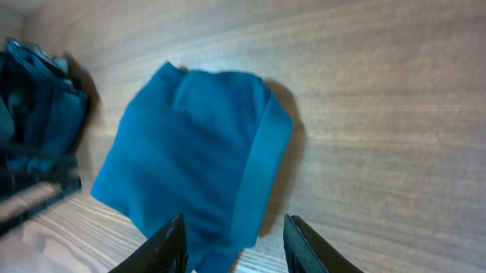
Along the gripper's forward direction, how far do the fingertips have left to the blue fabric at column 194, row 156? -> about 18.2 cm
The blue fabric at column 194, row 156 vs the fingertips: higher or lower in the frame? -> higher
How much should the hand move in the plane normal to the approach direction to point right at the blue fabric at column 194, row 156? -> left: 5.5 cm, down: 7.1 cm
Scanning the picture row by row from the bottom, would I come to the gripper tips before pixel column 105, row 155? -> yes
